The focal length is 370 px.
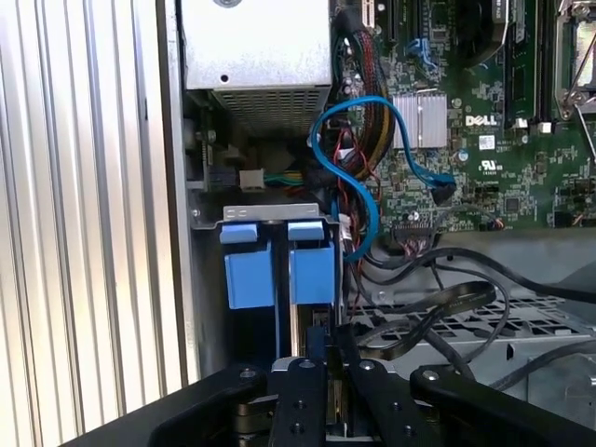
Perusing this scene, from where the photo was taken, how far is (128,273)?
32.1cm

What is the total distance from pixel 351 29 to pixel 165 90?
134 millimetres

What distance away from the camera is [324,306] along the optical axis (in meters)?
0.18

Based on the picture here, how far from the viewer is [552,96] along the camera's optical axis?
0.30 metres

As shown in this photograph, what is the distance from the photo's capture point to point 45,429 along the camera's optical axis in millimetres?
326

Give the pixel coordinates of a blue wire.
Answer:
[364, 194]

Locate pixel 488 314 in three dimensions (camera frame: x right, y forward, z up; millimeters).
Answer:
(151, 288, -68)

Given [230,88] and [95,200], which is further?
[95,200]

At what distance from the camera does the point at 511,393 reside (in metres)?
0.24

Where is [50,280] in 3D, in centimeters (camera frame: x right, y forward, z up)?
(-21.4, 31.7, -4.5)

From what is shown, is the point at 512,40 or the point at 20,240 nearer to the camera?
the point at 512,40

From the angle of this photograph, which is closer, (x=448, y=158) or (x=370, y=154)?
(x=370, y=154)

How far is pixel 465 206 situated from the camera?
0.31 m

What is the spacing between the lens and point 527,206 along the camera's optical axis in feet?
1.04

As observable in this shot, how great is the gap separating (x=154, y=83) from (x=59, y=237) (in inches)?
6.13

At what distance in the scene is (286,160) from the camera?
0.30m

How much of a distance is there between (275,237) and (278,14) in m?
0.10

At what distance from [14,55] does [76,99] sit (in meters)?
0.06
